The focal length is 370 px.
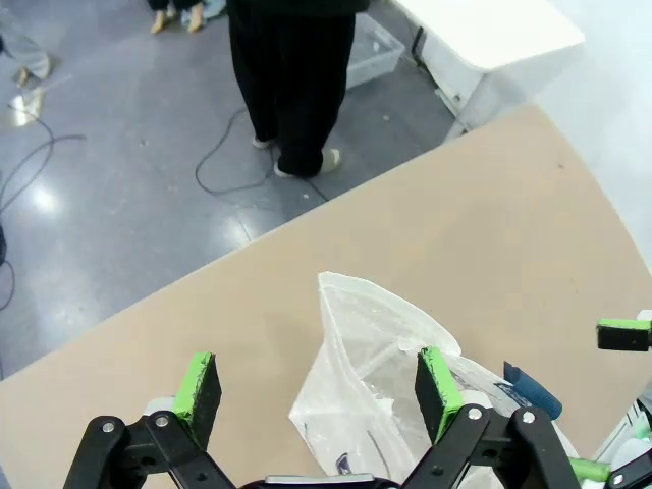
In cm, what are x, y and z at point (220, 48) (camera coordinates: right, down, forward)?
(-60.1, -115.3, 184.8)

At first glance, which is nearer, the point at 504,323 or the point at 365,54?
the point at 504,323

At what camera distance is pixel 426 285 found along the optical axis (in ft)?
1.593

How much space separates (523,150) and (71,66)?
100.29 inches

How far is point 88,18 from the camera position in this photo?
6.515 feet

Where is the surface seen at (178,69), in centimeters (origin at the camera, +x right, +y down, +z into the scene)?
(-81.3, -99.7, 177.6)

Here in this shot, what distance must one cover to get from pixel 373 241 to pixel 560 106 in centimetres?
103.6

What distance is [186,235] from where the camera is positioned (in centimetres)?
144.7

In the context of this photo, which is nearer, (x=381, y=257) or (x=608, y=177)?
(x=381, y=257)

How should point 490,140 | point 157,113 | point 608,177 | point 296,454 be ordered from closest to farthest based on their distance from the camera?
point 296,454
point 490,140
point 608,177
point 157,113

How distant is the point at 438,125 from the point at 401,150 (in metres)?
0.283

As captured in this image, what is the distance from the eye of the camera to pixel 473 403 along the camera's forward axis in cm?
9.8

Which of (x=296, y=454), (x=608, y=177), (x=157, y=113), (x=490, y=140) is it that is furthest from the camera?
(x=157, y=113)

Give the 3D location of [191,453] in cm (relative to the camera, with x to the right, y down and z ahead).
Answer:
(-3.4, 5.1, 8.0)

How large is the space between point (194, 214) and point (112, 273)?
43.4 centimetres

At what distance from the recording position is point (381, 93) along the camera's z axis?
70.80 inches

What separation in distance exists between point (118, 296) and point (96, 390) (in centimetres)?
107.8

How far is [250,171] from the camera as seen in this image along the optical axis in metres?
1.570

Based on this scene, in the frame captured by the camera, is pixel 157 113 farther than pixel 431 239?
Yes

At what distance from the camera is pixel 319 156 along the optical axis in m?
1.398

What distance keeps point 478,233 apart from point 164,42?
219.4 cm

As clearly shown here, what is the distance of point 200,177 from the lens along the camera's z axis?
1545mm

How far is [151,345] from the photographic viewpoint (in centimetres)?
43.5
